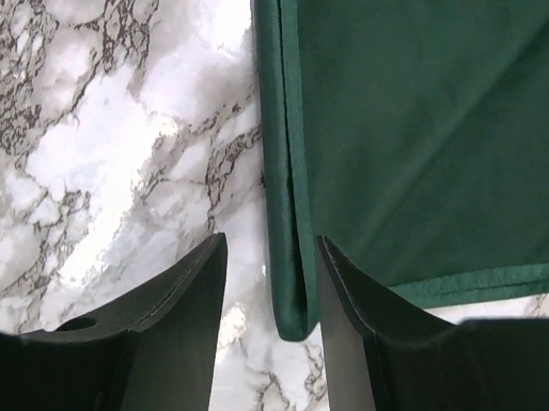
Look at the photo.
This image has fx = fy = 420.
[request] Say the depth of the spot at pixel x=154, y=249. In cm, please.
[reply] 20.1
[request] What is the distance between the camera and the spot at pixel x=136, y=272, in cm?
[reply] 20.2
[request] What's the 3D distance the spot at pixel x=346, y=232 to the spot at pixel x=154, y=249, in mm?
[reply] 94
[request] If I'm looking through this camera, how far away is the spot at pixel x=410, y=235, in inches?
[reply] 8.5
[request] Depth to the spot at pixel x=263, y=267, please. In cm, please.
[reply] 21.2
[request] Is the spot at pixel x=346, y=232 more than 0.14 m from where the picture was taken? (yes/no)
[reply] Yes
